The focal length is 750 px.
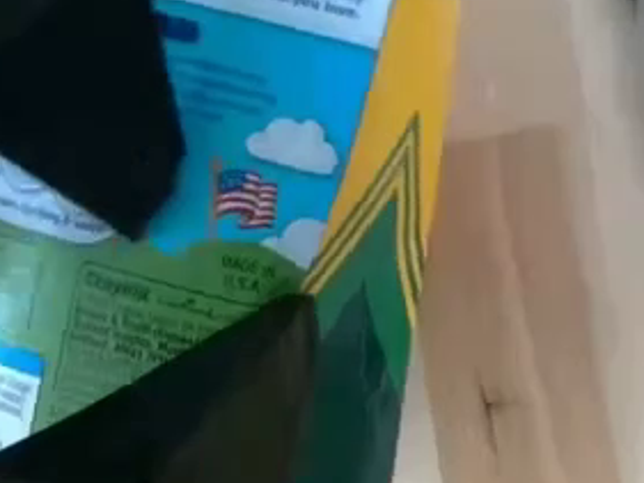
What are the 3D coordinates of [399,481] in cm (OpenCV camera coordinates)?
(1.8, 5.5, 17.1)

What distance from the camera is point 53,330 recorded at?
10.1 centimetres

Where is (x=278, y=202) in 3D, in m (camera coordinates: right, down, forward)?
(-0.005, -0.005, 0.096)

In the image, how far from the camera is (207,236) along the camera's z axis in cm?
9.7

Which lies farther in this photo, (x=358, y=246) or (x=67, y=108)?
(x=358, y=246)

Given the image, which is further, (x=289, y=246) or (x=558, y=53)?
(x=558, y=53)

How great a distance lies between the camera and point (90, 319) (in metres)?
0.100

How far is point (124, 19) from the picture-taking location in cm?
7.3

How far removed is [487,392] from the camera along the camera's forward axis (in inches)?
6.34

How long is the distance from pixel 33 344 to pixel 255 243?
0.103 feet

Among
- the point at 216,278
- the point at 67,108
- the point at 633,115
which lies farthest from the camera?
the point at 633,115

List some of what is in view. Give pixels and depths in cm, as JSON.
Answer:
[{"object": "box", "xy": [218, 124], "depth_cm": 9.7}]

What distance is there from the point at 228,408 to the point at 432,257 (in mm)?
95

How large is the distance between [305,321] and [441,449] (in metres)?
0.082

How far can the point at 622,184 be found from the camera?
14.6cm

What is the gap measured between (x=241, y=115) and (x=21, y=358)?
4.2 centimetres

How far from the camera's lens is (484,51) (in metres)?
0.153

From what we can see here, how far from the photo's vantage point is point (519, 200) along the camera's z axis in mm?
154
